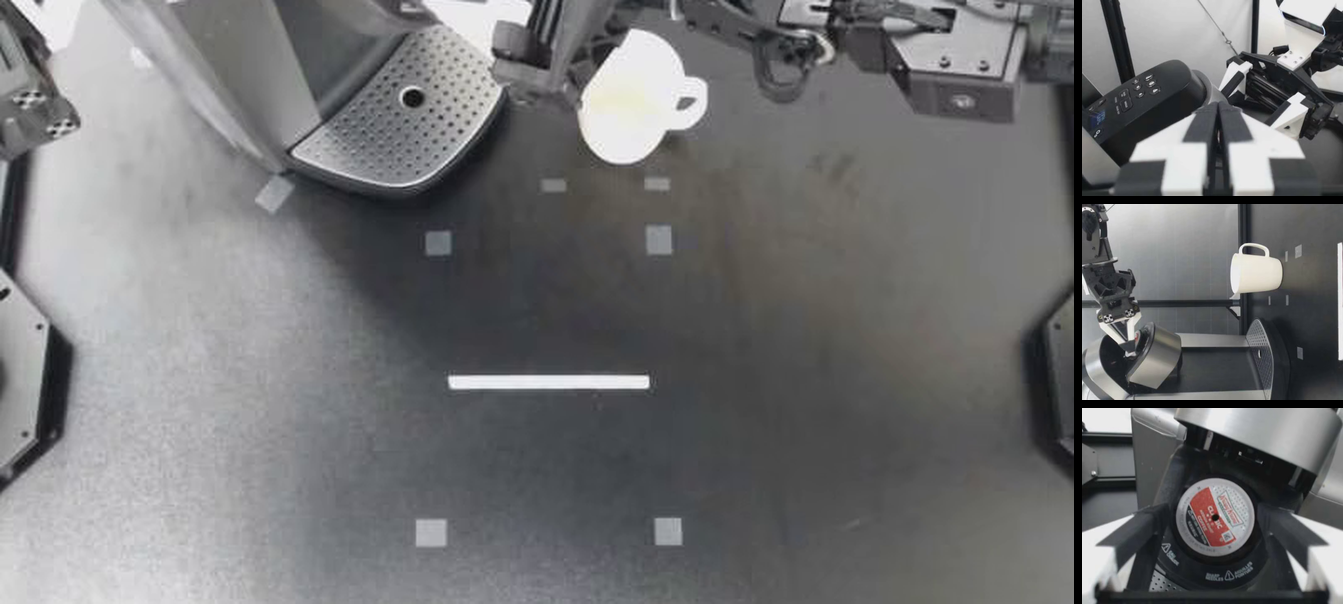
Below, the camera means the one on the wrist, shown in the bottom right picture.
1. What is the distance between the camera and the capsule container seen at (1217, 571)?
16.7 cm
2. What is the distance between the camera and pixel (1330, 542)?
7.3 cm
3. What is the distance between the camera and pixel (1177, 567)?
16.9 cm
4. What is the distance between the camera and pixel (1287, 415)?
12.5 cm
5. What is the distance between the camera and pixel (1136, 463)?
26.8 cm
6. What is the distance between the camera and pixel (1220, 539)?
16.1 cm
